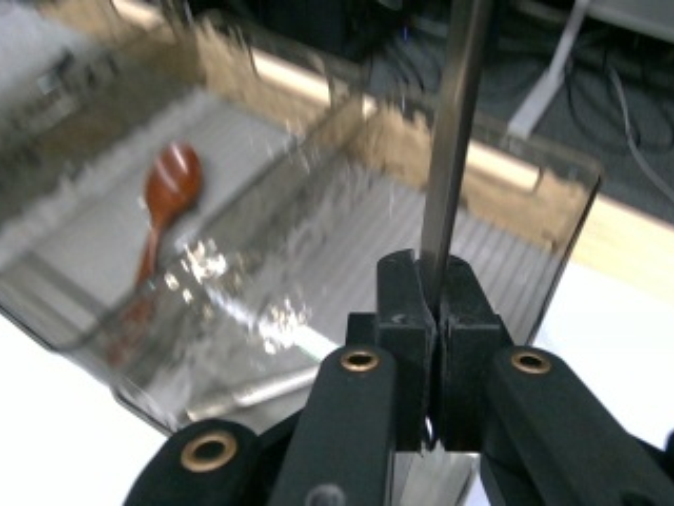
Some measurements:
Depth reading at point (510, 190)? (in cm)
Roughly 32.9 cm.
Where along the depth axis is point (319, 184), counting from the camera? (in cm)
30.0 cm.
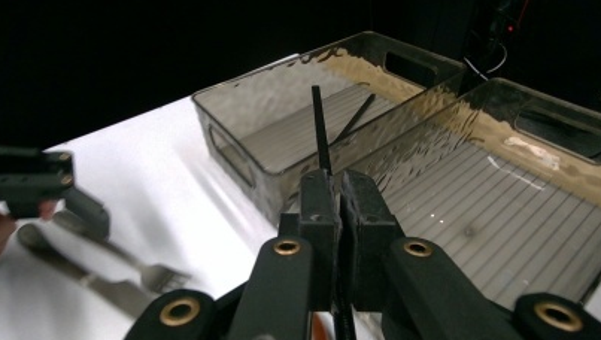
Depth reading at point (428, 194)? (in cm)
Roughly 31.6 cm.
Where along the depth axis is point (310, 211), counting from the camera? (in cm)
7.9 cm.
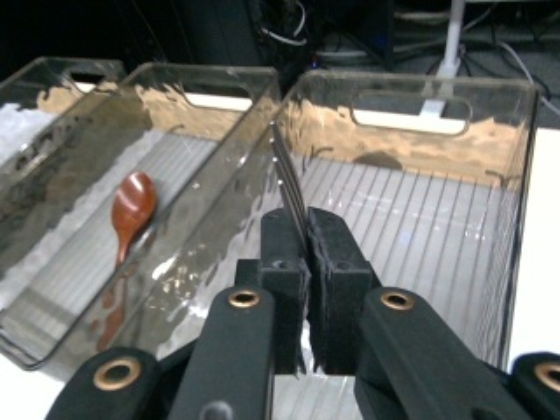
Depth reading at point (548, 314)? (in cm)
Roughly 22.1 cm.
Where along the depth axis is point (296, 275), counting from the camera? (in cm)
7.5 cm.
